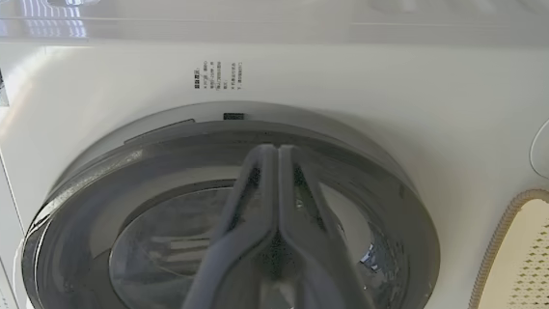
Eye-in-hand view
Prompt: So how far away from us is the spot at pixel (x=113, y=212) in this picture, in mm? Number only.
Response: 497

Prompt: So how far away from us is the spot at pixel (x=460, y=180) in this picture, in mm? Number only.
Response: 531

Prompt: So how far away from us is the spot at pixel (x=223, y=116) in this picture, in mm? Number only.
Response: 443

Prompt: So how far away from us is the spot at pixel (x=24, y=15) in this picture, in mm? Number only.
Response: 437

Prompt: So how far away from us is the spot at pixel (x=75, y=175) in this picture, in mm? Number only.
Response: 453

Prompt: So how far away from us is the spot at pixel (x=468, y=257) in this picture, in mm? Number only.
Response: 610

